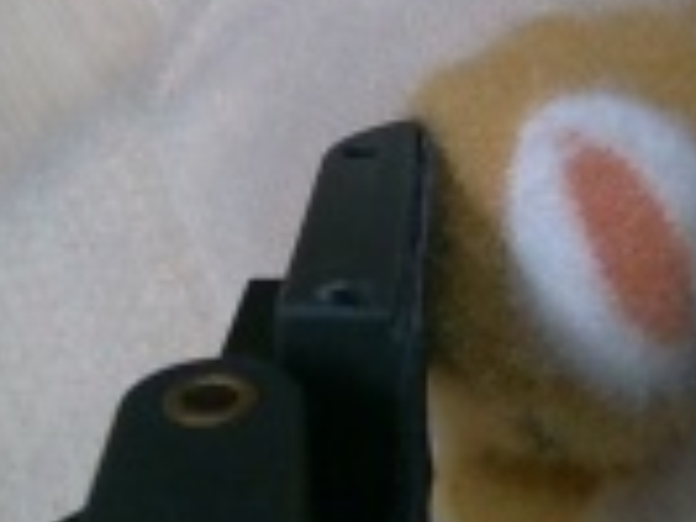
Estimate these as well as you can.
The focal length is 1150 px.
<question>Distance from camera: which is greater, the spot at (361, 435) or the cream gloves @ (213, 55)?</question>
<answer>The cream gloves @ (213, 55)</answer>
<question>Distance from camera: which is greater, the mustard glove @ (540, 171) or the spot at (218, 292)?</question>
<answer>The spot at (218, 292)</answer>
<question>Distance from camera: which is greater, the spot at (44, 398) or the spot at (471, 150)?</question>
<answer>The spot at (44, 398)</answer>
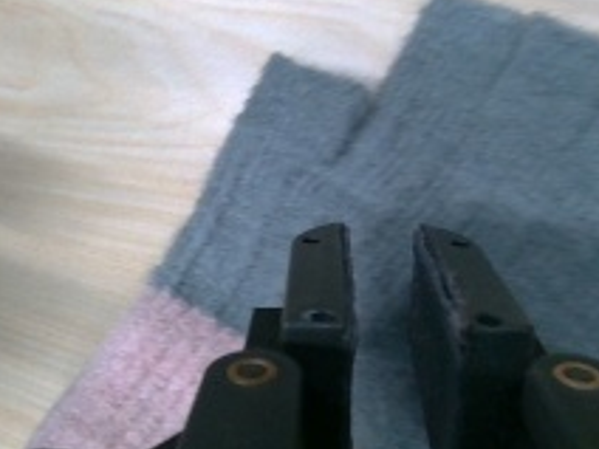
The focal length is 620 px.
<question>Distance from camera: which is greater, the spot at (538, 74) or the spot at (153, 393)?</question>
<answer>The spot at (153, 393)</answer>
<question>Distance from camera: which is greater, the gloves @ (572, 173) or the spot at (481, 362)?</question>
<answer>The gloves @ (572, 173)</answer>
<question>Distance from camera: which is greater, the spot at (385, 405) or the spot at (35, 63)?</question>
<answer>The spot at (35, 63)</answer>
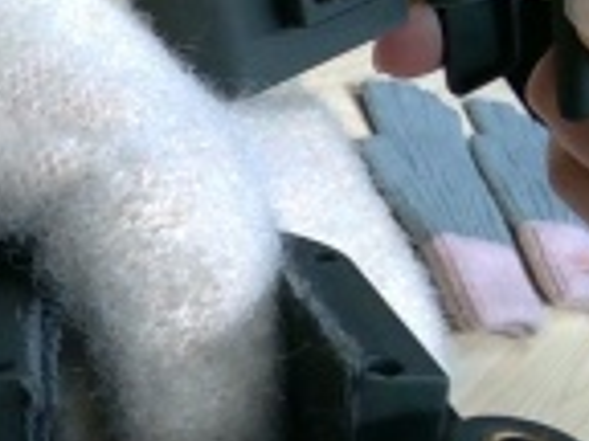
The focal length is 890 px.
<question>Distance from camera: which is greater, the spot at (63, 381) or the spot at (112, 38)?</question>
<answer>The spot at (112, 38)</answer>
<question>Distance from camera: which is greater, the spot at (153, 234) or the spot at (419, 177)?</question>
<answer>The spot at (419, 177)</answer>
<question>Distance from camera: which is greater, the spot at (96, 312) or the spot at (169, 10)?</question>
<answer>The spot at (169, 10)</answer>
